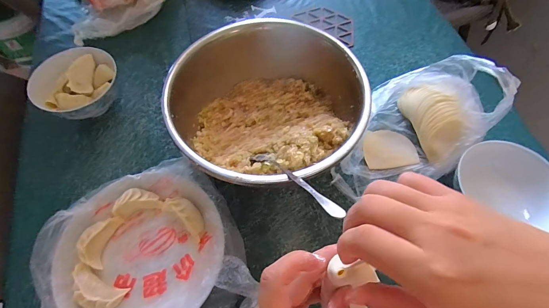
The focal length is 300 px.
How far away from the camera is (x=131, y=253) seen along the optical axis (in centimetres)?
37.8

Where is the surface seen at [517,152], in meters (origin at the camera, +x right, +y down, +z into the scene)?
(0.311, -0.002, 0.388)

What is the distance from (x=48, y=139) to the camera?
473 mm

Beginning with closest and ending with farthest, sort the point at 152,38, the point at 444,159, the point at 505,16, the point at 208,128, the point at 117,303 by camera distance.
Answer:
1. the point at 117,303
2. the point at 444,159
3. the point at 208,128
4. the point at 152,38
5. the point at 505,16

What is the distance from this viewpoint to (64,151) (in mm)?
467

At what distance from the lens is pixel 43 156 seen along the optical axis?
1.515ft

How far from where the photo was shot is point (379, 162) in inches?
17.46

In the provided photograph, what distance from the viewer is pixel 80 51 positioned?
478 mm

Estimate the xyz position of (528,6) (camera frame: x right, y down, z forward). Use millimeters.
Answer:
(857, -500, 1023)

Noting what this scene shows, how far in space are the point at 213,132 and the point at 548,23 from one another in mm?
1244

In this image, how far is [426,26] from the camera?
1.901ft

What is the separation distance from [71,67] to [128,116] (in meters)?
0.107

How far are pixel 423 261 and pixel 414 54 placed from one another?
0.503 meters

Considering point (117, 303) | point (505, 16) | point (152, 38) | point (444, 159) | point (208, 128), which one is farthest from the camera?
point (505, 16)

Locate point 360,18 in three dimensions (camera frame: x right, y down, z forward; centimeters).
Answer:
(17.1, -27.1, 60.3)

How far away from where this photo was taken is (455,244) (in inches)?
5.62

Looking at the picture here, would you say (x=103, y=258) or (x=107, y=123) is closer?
(x=103, y=258)

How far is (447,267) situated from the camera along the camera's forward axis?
0.455 feet

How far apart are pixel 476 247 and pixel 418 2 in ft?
2.038

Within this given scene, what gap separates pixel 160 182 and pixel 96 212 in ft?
0.287

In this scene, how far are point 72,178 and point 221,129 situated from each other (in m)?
0.230

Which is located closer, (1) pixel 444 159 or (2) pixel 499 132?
(1) pixel 444 159
